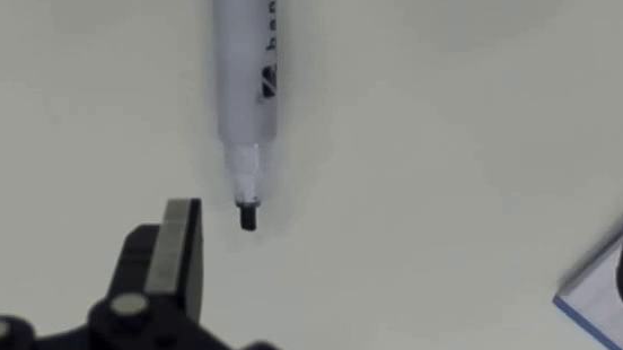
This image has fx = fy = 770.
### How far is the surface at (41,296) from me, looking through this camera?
23.3cm

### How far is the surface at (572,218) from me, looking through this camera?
21.7cm

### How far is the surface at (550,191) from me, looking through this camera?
21.6cm

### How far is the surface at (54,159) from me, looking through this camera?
22.1cm

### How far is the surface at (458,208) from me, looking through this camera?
21.9cm

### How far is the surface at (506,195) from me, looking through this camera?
21.7cm

